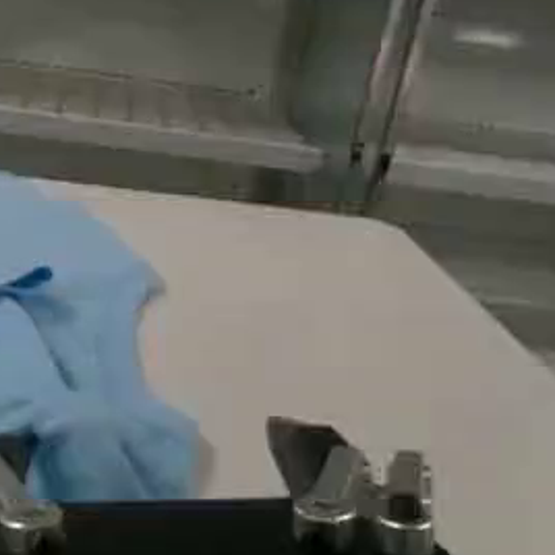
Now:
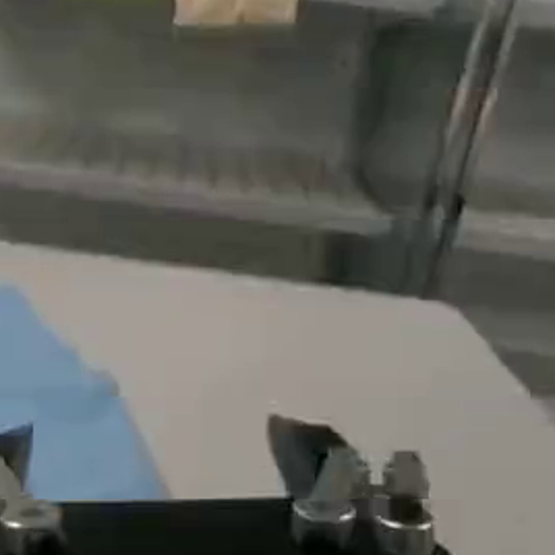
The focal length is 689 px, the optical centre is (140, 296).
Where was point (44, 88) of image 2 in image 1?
out of view
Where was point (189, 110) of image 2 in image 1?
[102, 40]
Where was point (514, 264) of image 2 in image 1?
[445, 205]
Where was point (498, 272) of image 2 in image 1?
[429, 214]
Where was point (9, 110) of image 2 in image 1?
out of view
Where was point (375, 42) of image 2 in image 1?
out of view
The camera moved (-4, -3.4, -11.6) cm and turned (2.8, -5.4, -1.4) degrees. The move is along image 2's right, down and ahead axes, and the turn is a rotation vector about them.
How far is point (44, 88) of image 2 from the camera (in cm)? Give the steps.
Match in image 1: out of view, so can't triangulate
Estimated depth ≈ 149.2 cm
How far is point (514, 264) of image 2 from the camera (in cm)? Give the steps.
Match in image 1: (445, 205)
Lens distortion: small
Without the rotation = (445, 205) rotated by (-2.8, 5.4, 1.4) degrees = (526, 244)
Disparity in y = 244 - 264 = -20 px
Pixels from centre = 244 - 296 = -52 px
Depth = (focal length · move down - pixels from centre · move ahead) / disparity = (689 · (-3.4) - (-52) · (-11.6)) / (-20) = (-2342.6 - 603.2) / (-20) = -2945.8 / (-20) = 147.3 cm
